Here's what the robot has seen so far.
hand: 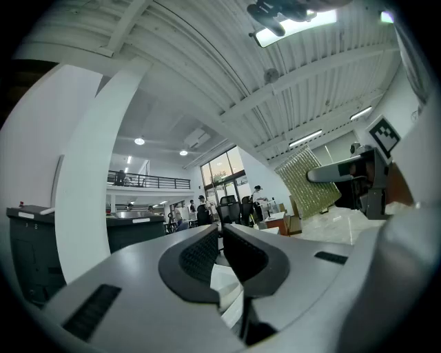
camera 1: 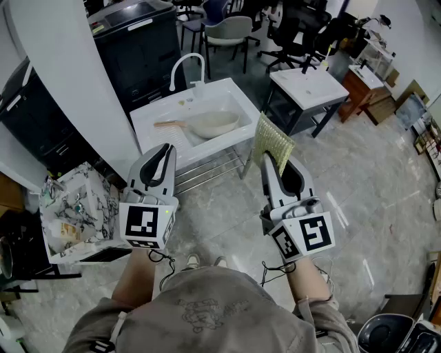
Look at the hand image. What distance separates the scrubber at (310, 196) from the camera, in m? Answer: Approx. 0.16m.
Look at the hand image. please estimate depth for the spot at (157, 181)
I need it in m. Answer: Approx. 5.79m.
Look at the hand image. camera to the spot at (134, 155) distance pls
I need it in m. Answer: Approx. 4.91m.
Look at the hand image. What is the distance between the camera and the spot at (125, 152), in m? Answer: Approx. 4.46m.
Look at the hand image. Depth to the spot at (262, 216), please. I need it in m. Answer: Approx. 3.69m.
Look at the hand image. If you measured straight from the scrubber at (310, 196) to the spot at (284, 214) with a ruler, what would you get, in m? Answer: Approx. 2.60m.
